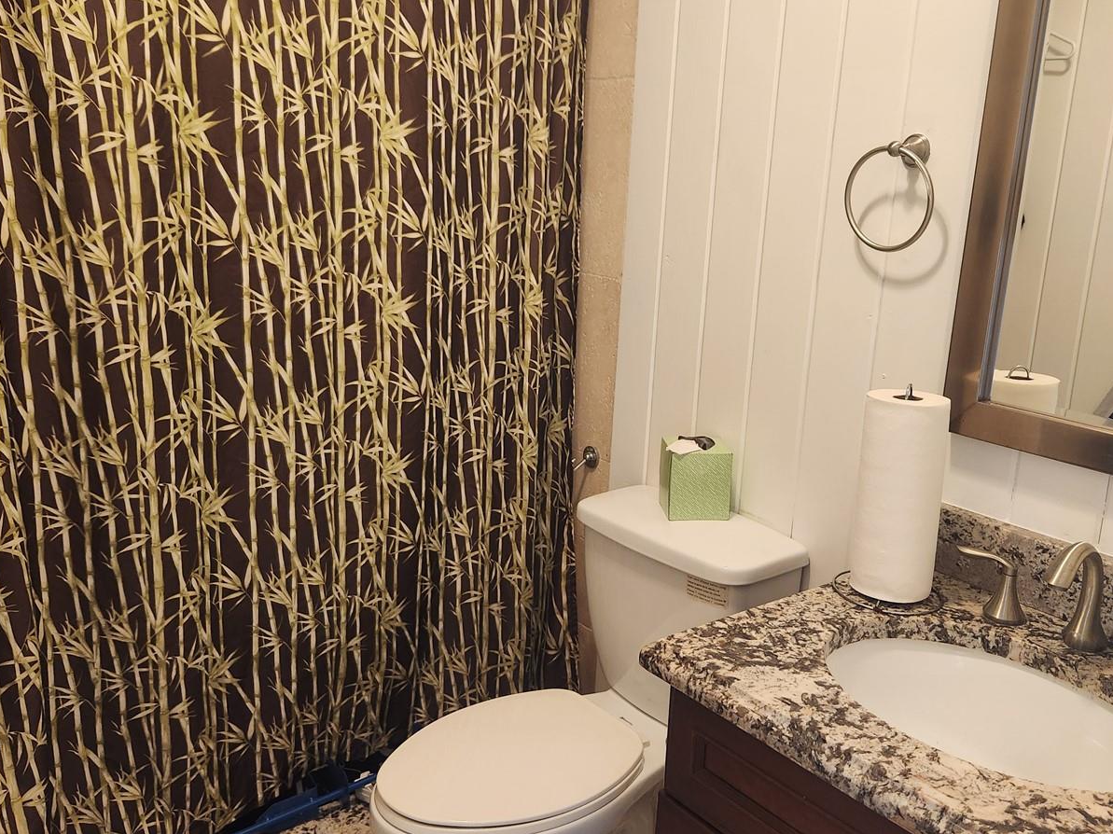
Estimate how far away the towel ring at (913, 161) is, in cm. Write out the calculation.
Edge pixels: (890, 142), (889, 253)
Physical size ≈ 16.8 cm
Size in pixels = √((890 − 889)² + (253 − 142)²) = 111 px
Focal length ≈ 990 px
Depth = focal length × physical size ÷ size in pixels = 990 × 16.8 ÷ 111 = 149.8 cm
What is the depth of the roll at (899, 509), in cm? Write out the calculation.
Edge pixels: (912, 386), (889, 604)
Physical size ≈ 30.8 cm
Size in pixels = √((912 − 889)² + (604 − 386)²) = 219 px
Depth = focal length × physical size ÷ size in pixels = 990 × 30.8 ÷ 219 = 139.2 cm
